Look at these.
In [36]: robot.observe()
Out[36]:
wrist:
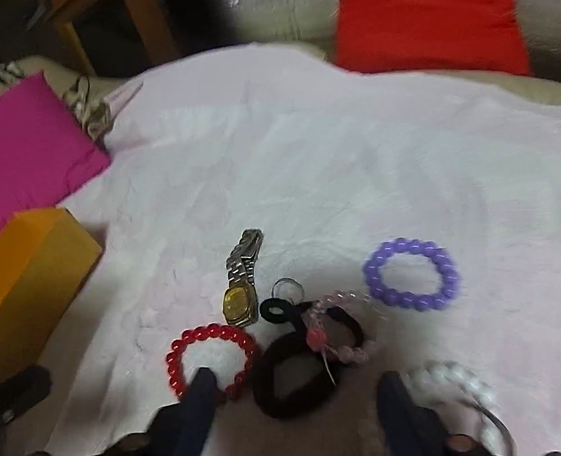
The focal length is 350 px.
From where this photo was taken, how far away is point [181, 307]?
23.3 cm.
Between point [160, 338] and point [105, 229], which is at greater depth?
Point [105, 229].
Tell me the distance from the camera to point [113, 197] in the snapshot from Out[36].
42.1 cm.
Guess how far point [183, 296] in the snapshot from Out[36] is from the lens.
24.1 cm.
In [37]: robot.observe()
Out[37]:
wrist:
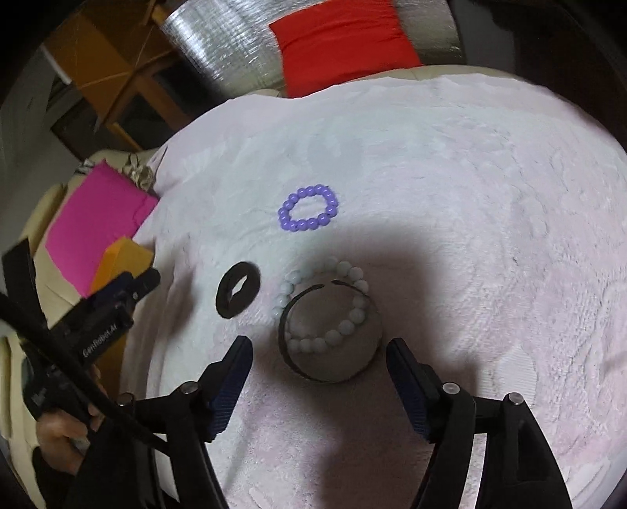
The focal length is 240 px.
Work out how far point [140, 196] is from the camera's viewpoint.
52.5 cm.
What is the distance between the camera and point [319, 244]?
18.0 cm.
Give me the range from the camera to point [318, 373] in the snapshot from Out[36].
16.5 cm.
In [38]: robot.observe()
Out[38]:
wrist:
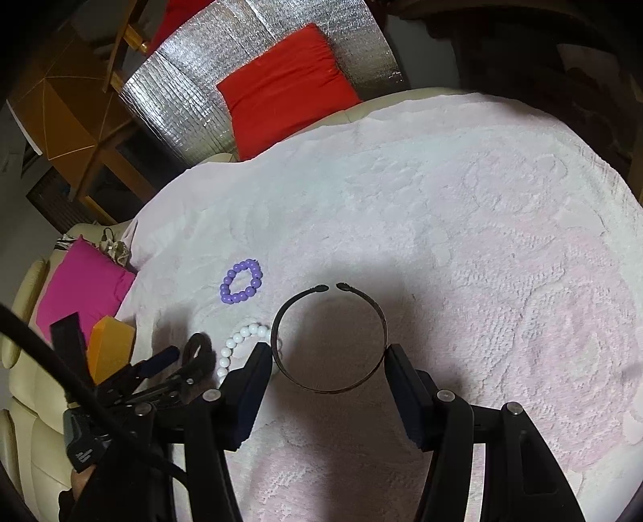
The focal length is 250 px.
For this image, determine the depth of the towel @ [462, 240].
16.2 cm.
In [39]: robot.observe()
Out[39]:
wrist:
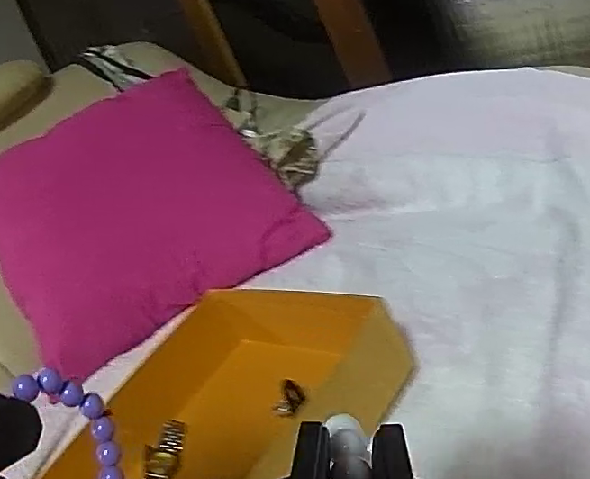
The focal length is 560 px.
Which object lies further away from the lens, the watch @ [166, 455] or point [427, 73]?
Point [427, 73].
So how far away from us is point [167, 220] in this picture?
64.5 cm.
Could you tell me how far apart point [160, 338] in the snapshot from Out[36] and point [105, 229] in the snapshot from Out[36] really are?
19.7 cm.
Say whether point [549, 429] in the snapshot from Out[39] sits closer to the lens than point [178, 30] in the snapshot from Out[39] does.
Yes.
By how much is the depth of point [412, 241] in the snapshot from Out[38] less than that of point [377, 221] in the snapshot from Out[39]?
47.3 cm.
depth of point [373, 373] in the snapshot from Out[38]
14.3 cm.
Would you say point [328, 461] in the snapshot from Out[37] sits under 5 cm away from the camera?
No.
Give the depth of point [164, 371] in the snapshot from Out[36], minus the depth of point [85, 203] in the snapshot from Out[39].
-45.5 cm.
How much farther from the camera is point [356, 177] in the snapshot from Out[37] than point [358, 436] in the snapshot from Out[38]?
7.6 cm.
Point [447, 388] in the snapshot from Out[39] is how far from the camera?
34.4 cm.
